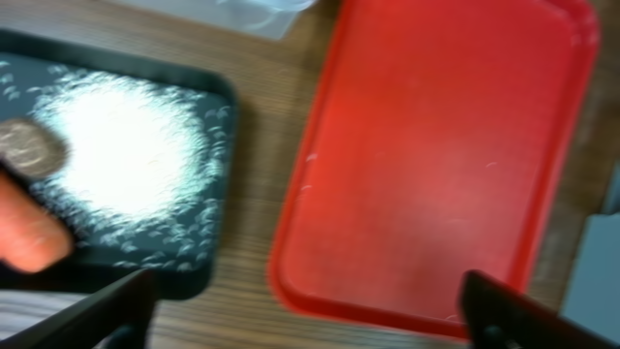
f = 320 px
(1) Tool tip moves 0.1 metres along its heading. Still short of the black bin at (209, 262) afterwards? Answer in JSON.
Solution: {"estimate": true}
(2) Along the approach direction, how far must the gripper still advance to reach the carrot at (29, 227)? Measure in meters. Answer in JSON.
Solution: {"estimate_m": 0.119}
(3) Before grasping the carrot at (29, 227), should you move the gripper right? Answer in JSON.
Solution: {"estimate": false}
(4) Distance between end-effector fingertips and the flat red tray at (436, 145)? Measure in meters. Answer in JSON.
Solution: {"estimate_m": 0.287}
